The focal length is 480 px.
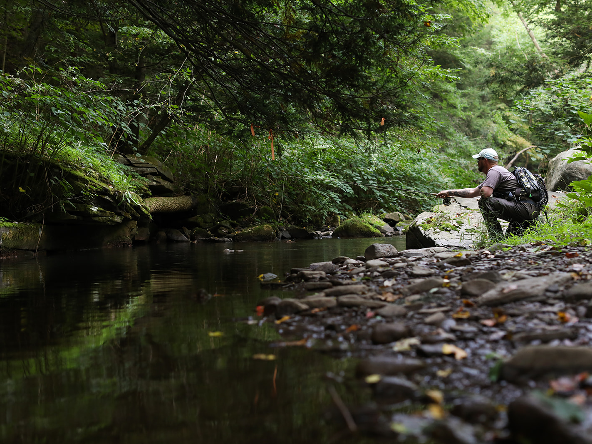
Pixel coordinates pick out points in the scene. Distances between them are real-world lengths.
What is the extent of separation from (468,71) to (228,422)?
88.1 ft

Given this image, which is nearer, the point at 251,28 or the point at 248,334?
the point at 248,334

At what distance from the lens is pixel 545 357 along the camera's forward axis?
165 cm

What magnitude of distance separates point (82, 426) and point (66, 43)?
13051 mm

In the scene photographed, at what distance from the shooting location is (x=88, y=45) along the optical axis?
12.9m

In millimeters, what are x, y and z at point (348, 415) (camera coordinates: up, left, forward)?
(-604, -163, 1500)

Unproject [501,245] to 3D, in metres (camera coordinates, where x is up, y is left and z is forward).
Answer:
(-0.25, -2.16, 5.05)

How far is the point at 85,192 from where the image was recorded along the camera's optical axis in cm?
780

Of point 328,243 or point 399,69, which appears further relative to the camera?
point 328,243

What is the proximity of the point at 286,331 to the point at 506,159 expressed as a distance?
2505 cm

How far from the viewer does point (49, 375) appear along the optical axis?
2.03 m

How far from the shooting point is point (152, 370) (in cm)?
207

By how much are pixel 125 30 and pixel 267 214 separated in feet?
18.9

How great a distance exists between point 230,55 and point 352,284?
3878 millimetres

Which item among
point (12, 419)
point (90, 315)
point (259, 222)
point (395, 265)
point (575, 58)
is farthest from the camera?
point (575, 58)

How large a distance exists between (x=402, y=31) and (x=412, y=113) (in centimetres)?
111

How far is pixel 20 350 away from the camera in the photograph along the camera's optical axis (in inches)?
94.5

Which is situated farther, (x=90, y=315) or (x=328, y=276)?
(x=328, y=276)

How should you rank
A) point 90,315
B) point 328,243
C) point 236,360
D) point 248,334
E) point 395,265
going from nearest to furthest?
point 236,360 → point 248,334 → point 90,315 → point 395,265 → point 328,243

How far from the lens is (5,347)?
8.12 ft

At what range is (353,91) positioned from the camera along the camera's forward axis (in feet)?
18.0

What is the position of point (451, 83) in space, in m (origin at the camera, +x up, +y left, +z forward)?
(5.74, -6.41, 19.91)

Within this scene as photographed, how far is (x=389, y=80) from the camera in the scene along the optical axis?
535 centimetres
